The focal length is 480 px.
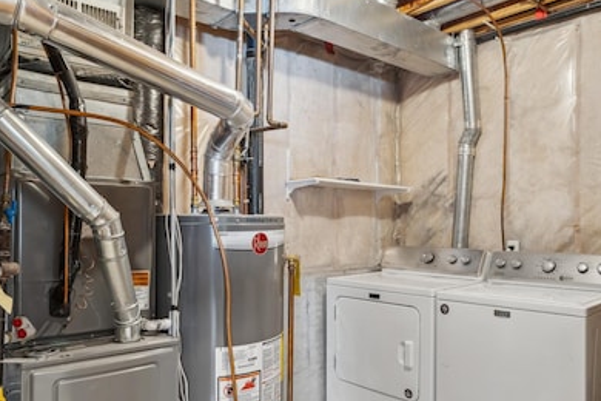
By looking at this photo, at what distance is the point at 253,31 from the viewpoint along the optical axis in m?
2.50

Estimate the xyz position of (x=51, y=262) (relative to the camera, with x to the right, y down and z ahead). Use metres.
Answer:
(-0.79, 0.20, 1.54)

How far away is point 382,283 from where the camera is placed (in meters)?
2.80

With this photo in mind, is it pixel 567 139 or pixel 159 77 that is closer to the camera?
pixel 159 77

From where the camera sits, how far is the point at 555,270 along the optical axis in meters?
2.54

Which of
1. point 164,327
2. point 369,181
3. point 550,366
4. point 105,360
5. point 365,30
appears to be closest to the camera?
point 105,360

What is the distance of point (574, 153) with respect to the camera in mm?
2780

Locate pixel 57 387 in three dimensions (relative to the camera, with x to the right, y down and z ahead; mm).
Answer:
(-677, 524, 1323)

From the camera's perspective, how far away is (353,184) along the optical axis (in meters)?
2.87

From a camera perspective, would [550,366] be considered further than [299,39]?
No

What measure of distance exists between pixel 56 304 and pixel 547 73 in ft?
9.36

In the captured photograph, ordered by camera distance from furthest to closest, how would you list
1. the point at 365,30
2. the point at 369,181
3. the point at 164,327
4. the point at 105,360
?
the point at 369,181 > the point at 365,30 > the point at 164,327 > the point at 105,360

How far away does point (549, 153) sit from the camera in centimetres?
288

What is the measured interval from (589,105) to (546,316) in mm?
1348

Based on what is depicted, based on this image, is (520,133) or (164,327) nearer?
(164,327)

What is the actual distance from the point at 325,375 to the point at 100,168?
6.49ft

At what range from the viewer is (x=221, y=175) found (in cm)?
212

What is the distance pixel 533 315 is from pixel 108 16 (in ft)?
7.03

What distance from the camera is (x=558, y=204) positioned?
9.28 feet

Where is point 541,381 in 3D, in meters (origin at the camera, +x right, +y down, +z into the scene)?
(1.07, 0.80, 2.06)

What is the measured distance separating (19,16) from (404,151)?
108 inches

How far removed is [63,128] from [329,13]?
1.39 m

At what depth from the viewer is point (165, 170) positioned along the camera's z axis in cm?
222
